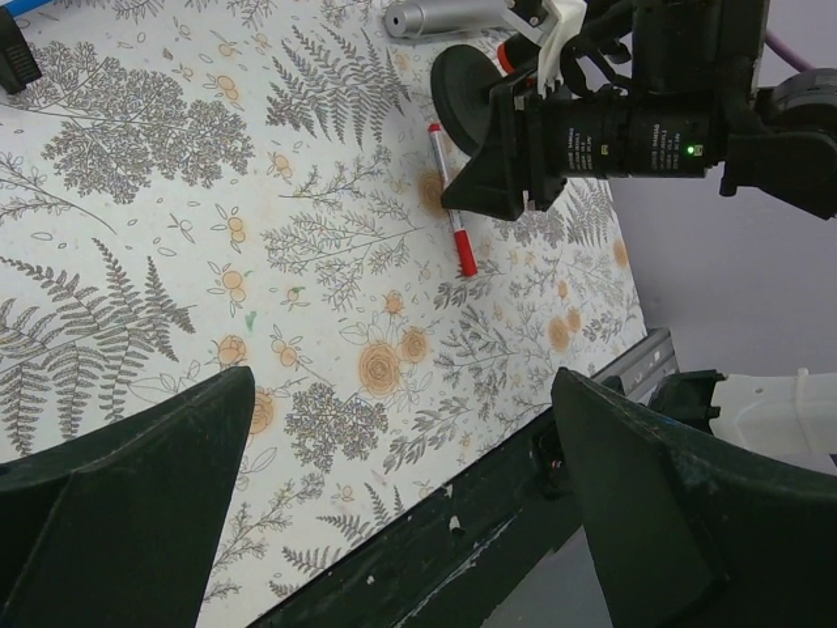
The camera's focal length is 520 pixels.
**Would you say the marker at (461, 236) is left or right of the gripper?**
Right.

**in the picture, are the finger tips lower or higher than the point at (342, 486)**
Higher.

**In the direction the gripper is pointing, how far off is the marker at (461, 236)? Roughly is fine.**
27cm.

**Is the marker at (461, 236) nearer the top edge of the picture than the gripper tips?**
Yes.

